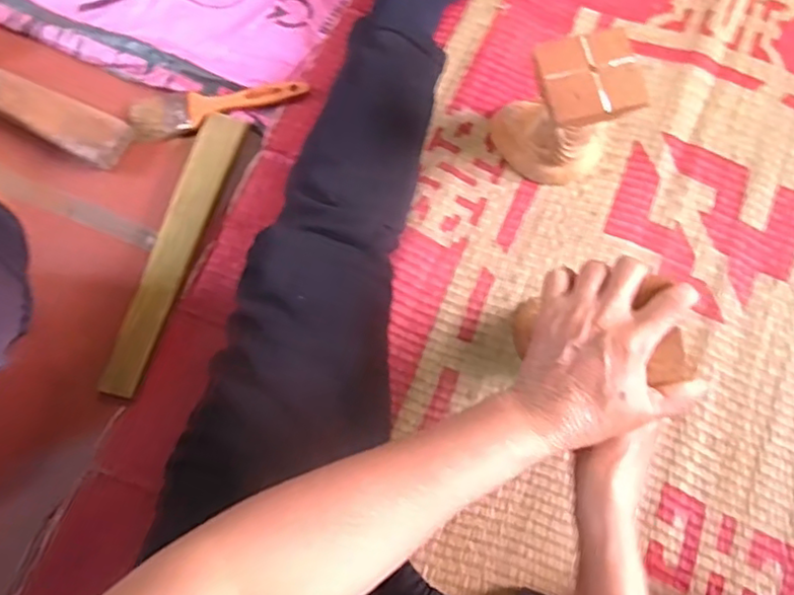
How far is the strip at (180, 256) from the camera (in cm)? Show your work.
Edges: (229, 116), (116, 398)
Real size across the line of sight ≈ 29.0 cm
Size in the image = √((229 - 116)² + (398 - 116)²) = 304 px
Focal length ≈ 650 px
Distance from the camera = focal length × real size / size in the image = 650 × 29.0 / 304 = 62.0 cm
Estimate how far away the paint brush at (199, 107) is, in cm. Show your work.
Edges: (126, 120), (307, 94)
Real size across the line of sight ≈ 18.8 cm
Size in the image = √((307 - 126)² + (120 - 94)²) = 183 px
Distance from the camera = focal length × real size / size in the image = 650 × 18.8 / 183 = 66.8 cm
